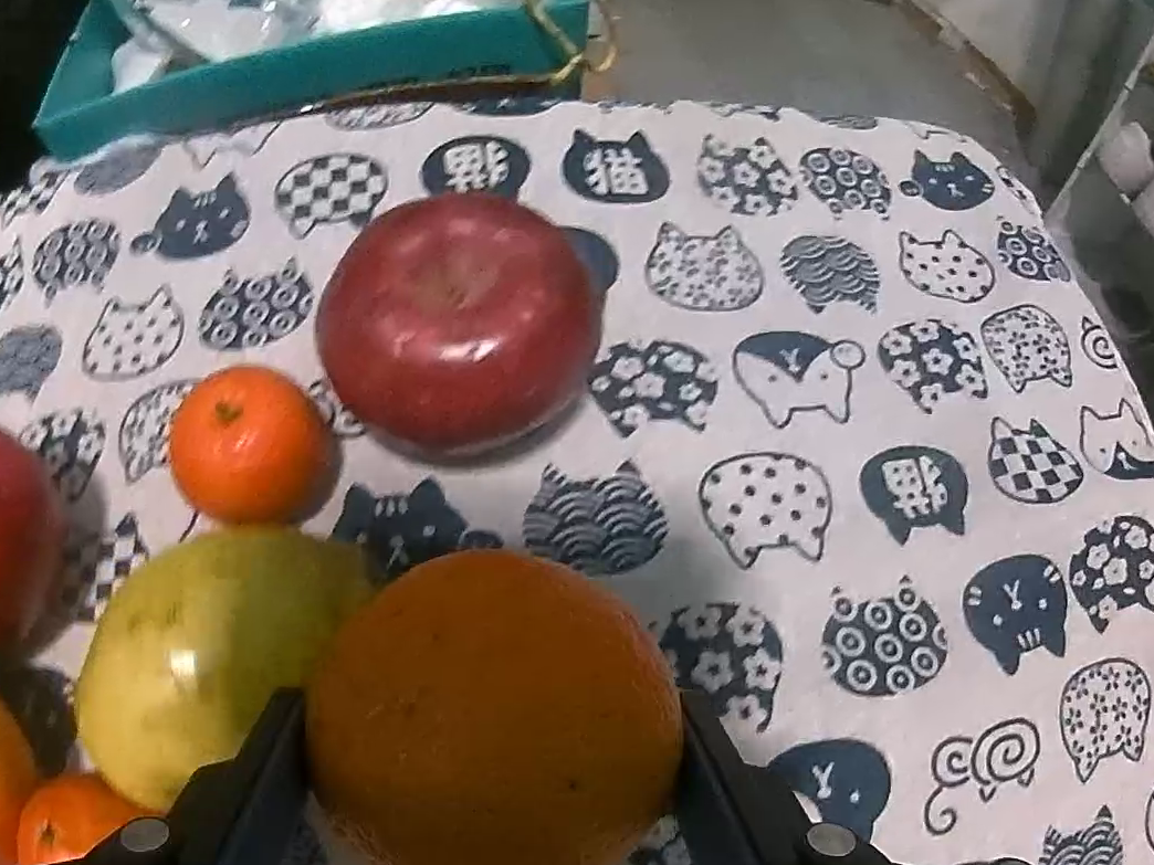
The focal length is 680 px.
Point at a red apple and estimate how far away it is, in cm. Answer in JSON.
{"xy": [458, 329], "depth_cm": 14.9}
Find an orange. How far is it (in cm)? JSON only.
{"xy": [494, 714], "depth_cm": 9.1}
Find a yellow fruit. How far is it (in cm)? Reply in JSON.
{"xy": [224, 619], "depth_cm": 12.7}
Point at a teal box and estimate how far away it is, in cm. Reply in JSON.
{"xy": [83, 115], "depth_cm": 29.9}
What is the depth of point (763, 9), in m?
0.97
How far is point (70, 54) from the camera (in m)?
0.32
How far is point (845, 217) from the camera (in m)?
0.22
